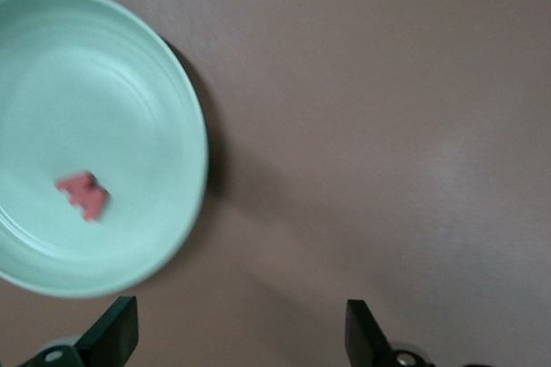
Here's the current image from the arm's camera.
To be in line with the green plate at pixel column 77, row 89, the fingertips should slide 12.0 cm left.
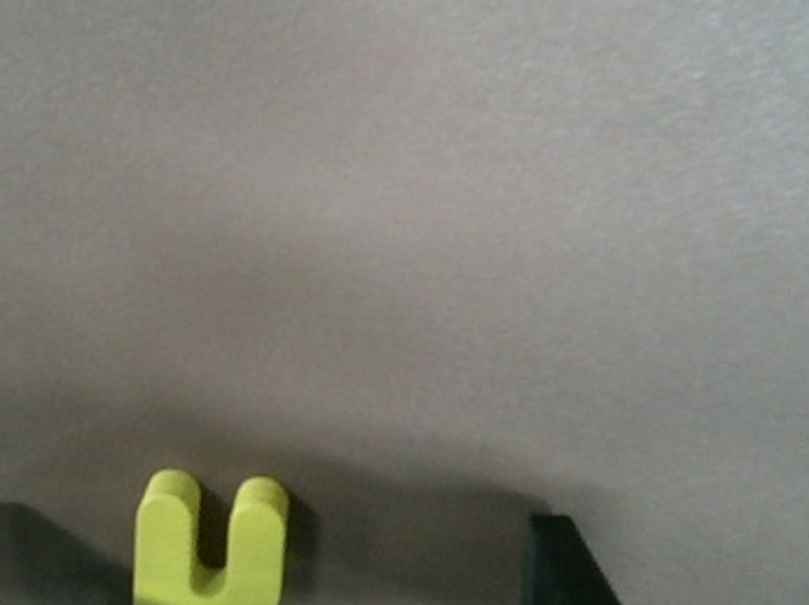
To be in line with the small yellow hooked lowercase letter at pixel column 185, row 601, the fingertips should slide 1.0 cm left.
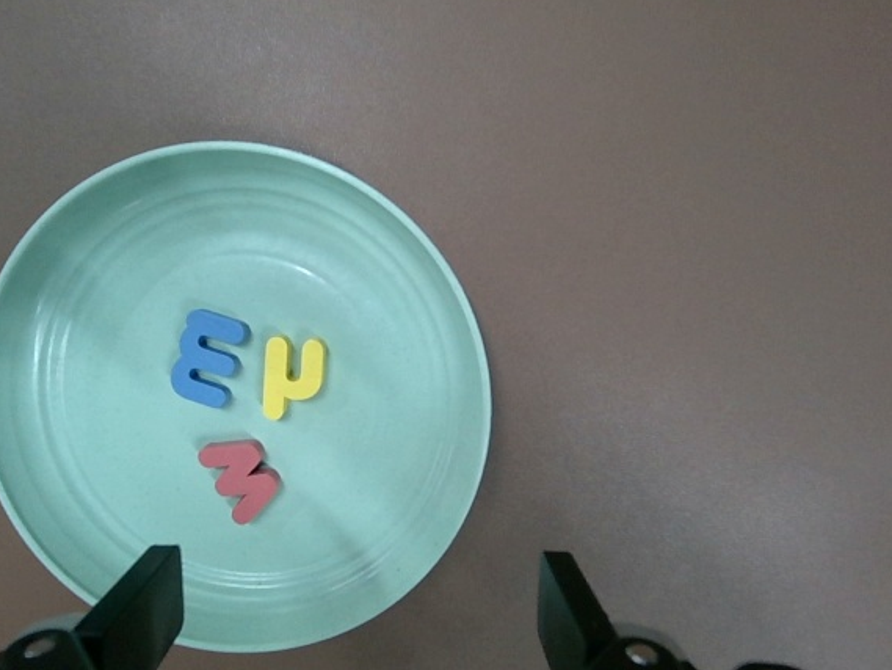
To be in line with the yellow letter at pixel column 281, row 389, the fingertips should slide 3.8 cm left.
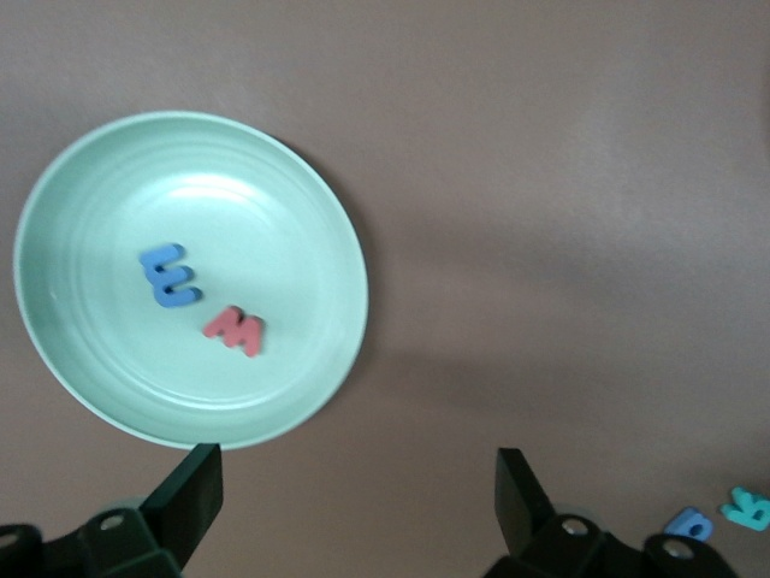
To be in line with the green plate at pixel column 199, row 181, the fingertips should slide 10.2 cm left.
